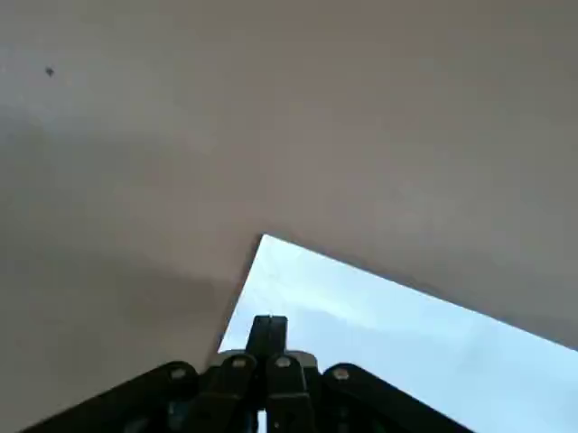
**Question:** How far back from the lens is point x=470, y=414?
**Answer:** 203 mm

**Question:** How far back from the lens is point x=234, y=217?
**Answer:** 188 mm

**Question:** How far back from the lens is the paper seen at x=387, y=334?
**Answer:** 200 mm

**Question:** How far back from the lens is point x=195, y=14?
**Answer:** 175 mm

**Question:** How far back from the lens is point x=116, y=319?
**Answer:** 185 mm

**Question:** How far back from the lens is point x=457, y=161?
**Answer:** 199 mm

